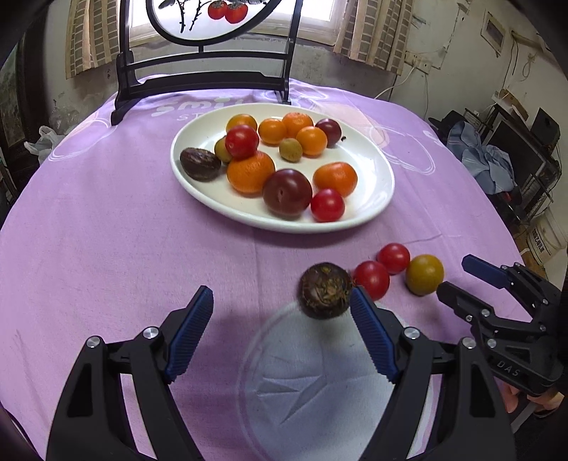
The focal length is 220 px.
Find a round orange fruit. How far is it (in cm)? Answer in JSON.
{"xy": [247, 175], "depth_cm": 18.1}
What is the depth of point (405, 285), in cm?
17.6
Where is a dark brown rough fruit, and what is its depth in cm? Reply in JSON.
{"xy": [326, 285], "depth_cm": 14.5}
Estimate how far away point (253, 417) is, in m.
0.102
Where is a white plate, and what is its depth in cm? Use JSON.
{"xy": [371, 195], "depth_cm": 22.1}
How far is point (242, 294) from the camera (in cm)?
15.3
